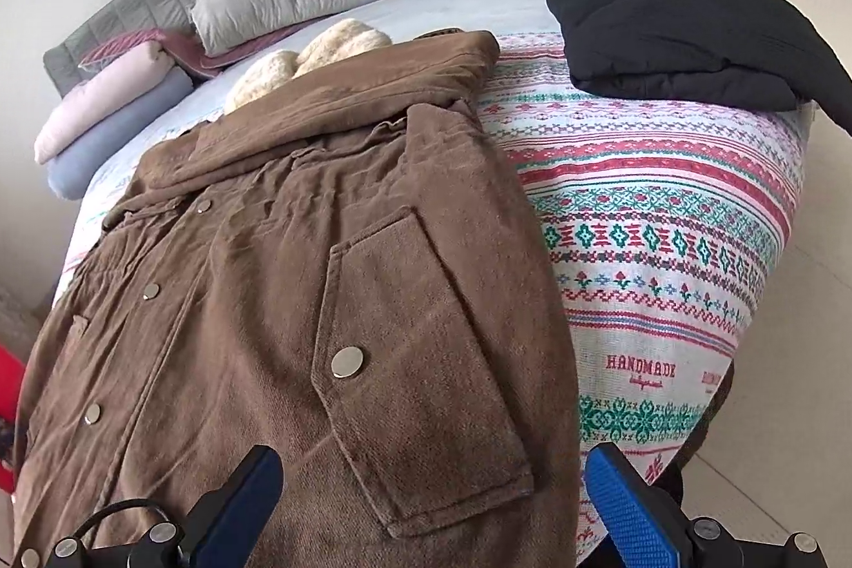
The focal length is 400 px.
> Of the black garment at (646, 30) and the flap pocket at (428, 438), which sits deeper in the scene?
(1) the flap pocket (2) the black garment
2
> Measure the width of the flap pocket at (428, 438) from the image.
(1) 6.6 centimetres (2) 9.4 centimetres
1
